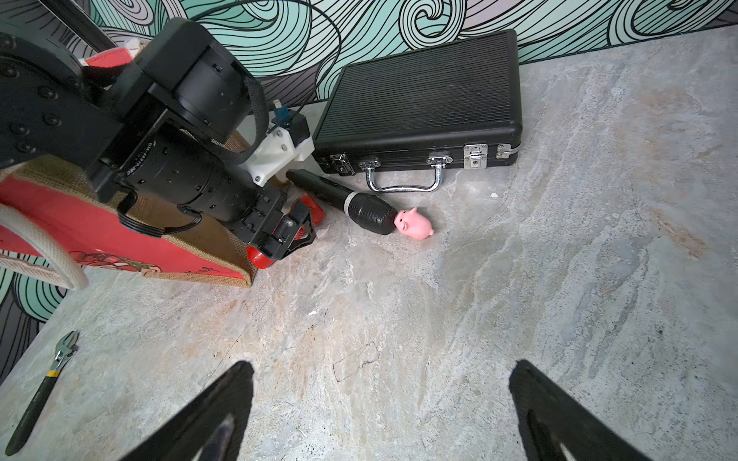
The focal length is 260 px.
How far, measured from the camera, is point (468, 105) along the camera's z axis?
34.1cm

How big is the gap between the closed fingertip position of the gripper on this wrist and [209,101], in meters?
0.215

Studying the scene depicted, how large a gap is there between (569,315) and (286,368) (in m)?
0.310

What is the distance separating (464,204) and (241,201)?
10.50 inches

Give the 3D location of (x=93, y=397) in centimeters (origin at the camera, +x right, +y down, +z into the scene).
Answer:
(-41.0, 22.9, 37.5)

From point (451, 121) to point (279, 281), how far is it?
12.30 inches

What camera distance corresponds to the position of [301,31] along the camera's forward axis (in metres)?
0.506

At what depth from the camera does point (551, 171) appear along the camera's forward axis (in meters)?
0.329

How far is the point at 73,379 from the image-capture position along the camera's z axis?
0.403 metres

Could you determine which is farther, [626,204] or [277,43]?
[277,43]

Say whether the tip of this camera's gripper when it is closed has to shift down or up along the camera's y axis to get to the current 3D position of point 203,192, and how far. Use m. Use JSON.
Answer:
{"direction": "up", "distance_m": 0.080}

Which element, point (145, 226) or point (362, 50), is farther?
point (362, 50)

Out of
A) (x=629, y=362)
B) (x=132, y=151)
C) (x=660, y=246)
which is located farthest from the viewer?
(x=660, y=246)

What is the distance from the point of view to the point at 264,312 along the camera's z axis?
357 mm

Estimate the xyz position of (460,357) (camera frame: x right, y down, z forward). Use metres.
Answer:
(0.086, 0.122, 0.261)

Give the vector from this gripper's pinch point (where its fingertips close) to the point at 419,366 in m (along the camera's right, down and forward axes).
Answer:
(0.045, 0.083, 0.173)

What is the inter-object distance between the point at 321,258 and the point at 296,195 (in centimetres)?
13.7

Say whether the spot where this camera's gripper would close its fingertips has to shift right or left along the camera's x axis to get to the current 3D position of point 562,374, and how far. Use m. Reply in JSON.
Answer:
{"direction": "right", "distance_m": 0.166}

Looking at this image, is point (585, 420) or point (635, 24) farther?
point (635, 24)

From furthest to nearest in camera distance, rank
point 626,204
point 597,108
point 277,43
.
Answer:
1. point 277,43
2. point 597,108
3. point 626,204

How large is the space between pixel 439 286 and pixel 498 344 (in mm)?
79

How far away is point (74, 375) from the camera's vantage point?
406 millimetres

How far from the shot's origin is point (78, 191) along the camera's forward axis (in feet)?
0.761

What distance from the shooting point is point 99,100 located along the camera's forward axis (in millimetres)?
166

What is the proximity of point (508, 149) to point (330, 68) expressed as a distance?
417 millimetres

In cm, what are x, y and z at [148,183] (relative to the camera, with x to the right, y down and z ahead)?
(-17.4, -3.2, 19.8)

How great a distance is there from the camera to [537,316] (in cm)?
25.9
